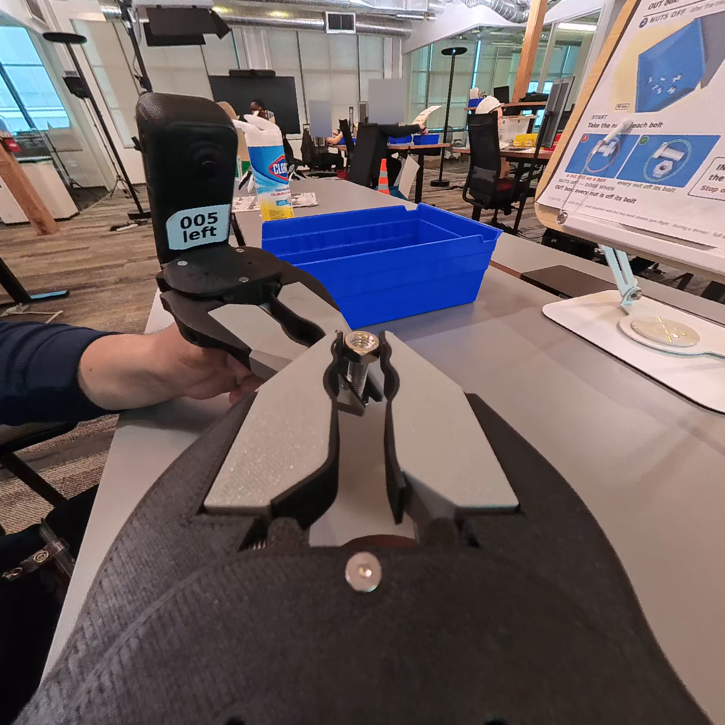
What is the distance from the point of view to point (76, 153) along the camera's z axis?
4.99 metres

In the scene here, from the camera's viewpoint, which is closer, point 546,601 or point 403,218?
point 546,601

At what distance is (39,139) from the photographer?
180.04 inches

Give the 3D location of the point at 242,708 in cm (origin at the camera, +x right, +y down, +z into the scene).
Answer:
(-1.5, 4.2, 3.7)

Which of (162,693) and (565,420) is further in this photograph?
(565,420)

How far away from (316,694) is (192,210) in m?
0.22

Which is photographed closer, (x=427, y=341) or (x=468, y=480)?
(x=468, y=480)

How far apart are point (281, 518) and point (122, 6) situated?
1.85 meters

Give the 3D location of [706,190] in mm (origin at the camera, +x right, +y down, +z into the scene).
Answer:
(276, -138, 244)

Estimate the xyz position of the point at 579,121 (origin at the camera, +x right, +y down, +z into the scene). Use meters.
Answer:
(0.243, -0.269, 0.340)

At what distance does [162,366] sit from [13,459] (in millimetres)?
866

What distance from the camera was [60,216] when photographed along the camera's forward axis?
14.064 ft

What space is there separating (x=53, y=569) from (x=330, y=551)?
38.6cm

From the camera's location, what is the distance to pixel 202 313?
168mm

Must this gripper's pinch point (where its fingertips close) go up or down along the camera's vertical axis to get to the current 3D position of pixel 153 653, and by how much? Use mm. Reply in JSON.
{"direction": "down", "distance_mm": 54}

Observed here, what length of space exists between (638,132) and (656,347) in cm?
21.9

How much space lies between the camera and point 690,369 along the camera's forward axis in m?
0.32

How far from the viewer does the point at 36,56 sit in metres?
4.44

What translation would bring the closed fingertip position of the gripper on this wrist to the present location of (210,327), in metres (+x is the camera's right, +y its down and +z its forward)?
(-0.080, -0.004, 0.008)

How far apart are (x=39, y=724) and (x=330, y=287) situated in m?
0.34

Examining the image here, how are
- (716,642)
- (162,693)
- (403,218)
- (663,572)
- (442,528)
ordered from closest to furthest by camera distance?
(162,693) → (442,528) → (716,642) → (663,572) → (403,218)

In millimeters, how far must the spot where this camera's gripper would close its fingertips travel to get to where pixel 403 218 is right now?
465

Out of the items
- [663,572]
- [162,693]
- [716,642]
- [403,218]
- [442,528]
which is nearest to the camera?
[162,693]

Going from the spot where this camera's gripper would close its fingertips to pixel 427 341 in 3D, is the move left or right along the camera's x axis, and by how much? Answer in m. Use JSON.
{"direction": "right", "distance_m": 0.082}

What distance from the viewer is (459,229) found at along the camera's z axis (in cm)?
46.0

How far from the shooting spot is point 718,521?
0.20 metres

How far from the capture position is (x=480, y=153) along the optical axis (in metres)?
2.56
